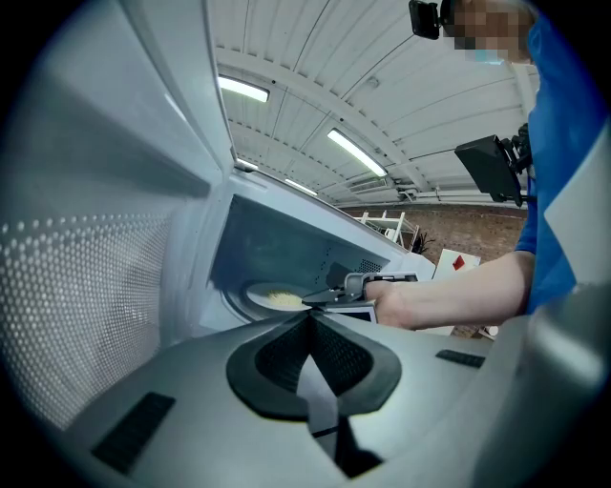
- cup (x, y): no cup in view
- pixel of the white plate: (261,296)
